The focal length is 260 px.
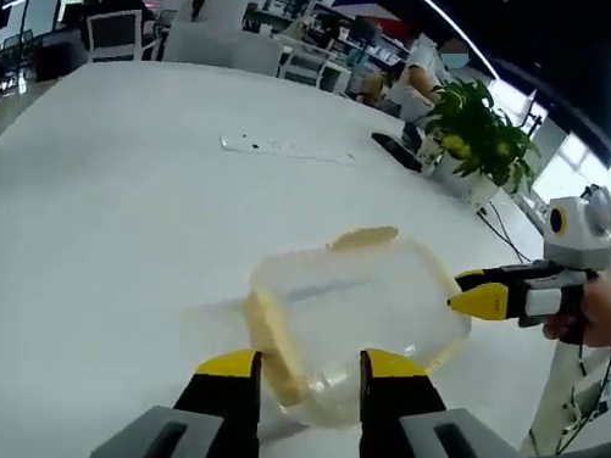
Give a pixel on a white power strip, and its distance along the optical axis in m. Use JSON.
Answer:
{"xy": [285, 149], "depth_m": 0.424}

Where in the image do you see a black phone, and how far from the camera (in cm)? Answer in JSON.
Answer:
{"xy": [395, 151], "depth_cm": 66.6}

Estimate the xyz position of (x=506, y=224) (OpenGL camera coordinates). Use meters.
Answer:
(0.761, 0.020, -0.760)

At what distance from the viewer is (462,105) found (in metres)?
0.531

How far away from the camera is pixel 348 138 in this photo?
60.1cm

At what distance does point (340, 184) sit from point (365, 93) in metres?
2.093

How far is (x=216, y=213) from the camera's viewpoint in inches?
10.20

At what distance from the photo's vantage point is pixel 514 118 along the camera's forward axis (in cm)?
384.6

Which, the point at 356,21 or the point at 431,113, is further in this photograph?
the point at 356,21

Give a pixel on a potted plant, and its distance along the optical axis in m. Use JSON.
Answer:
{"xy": [475, 133], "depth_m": 0.532}

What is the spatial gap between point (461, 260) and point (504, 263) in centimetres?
23.0

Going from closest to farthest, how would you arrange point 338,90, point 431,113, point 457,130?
1. point 457,130
2. point 431,113
3. point 338,90

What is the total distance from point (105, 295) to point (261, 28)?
5.497 meters

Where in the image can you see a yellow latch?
(362, 236)

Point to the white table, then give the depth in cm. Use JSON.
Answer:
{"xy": [96, 224], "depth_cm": 18.6}

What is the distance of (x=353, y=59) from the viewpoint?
3.589 m

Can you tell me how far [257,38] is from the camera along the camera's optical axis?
0.784m

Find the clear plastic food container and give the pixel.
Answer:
[346,303]

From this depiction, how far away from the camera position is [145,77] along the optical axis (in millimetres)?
482

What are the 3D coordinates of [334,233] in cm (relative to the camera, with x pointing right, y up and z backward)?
(3.5, -0.5, -31.2)

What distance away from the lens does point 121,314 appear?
5.82 inches

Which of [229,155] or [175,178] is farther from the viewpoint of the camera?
[229,155]

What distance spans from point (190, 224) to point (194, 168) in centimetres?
9.8
